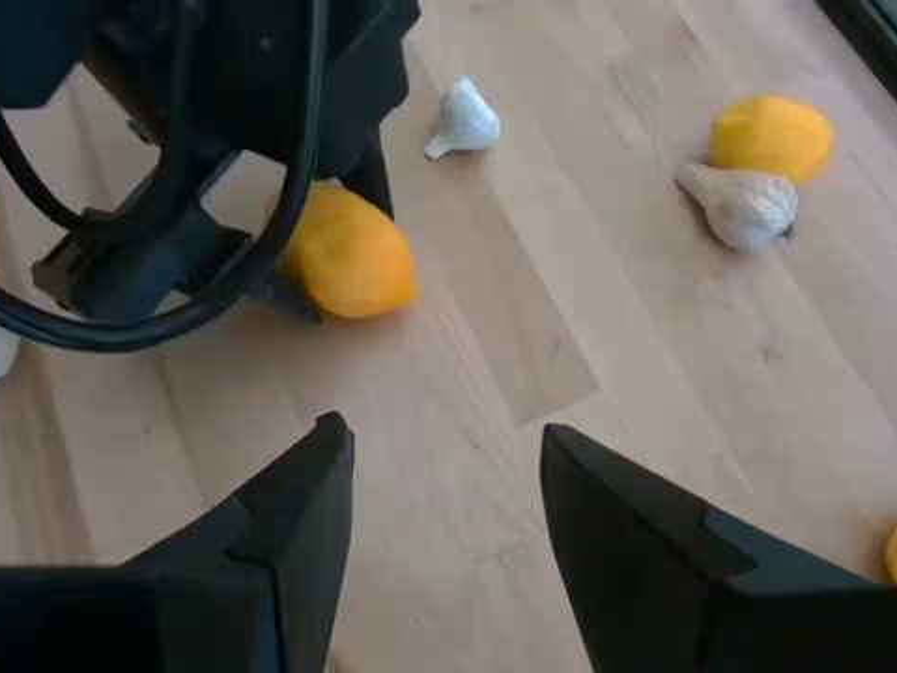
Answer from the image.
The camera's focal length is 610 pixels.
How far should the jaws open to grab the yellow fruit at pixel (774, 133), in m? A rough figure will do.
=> 0.04m or so.
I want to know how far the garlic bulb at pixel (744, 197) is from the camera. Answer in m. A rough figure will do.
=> 0.31m from the camera.
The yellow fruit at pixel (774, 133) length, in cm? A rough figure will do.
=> Around 6cm, longest side.
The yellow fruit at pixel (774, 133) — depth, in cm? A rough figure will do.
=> The depth is 32cm.
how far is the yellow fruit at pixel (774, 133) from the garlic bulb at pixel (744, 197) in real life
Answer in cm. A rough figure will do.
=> roughly 4cm
